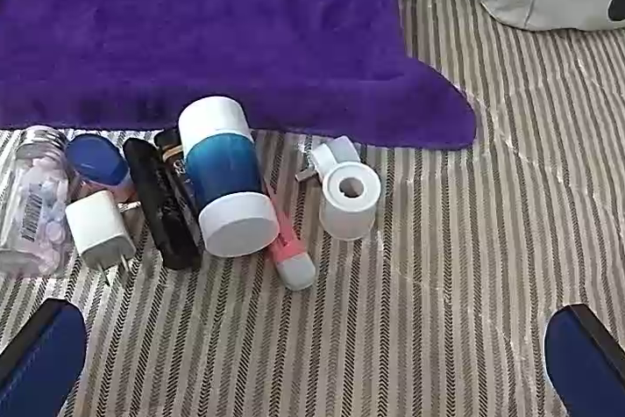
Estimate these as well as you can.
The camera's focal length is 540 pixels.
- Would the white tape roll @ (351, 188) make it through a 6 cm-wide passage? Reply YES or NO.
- YES.
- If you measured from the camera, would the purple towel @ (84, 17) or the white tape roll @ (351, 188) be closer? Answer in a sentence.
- In the comparison between the purple towel @ (84, 17) and the white tape roll @ (351, 188), the closer to the camera is the white tape roll.
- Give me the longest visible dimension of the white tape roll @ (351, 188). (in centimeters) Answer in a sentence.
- In the real world, the longest dimension of the white tape roll @ (351, 188) is about 3.9 cm.
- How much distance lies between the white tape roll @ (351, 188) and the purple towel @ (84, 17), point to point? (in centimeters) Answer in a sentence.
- From the white tape roll @ (351, 188) to the purple towel @ (84, 17) it is 23.8 cm.
